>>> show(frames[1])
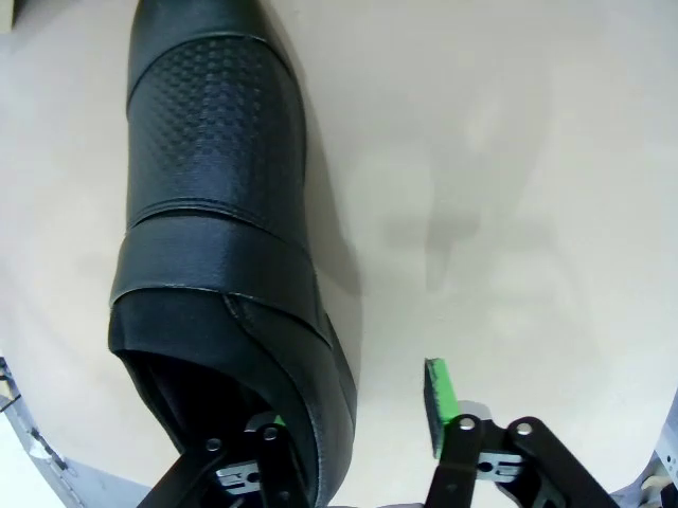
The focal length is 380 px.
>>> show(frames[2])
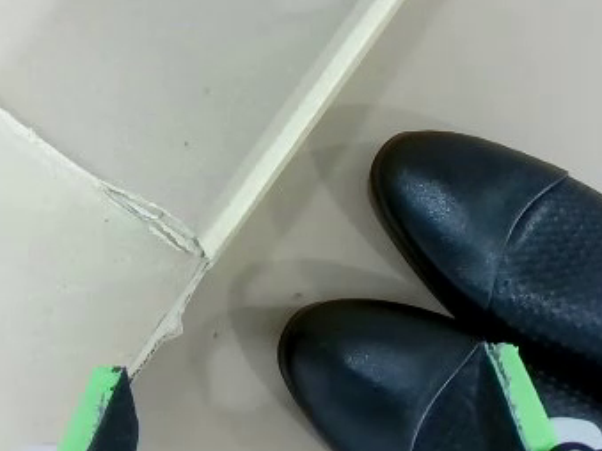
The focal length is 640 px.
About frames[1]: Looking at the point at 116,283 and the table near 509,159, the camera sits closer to the point at 116,283.
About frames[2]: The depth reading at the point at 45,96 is 0.278 m.
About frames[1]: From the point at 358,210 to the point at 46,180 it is 0.219 m.
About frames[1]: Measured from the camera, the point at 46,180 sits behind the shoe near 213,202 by 0.099 m.
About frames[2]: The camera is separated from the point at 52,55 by 0.280 m.
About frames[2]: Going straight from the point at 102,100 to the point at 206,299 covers 0.103 m.
